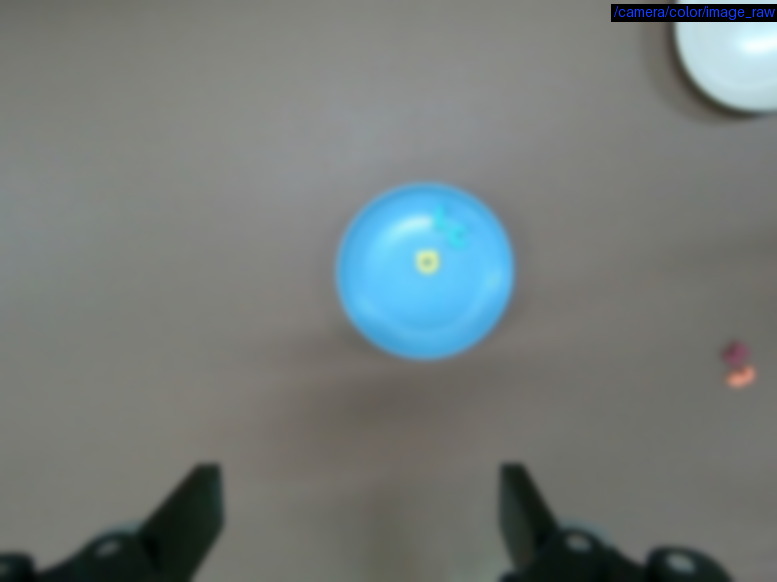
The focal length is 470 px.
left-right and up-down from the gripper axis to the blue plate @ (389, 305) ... Right 0.2in, up 0.7in.
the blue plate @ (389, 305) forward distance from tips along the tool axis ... 15.4in.
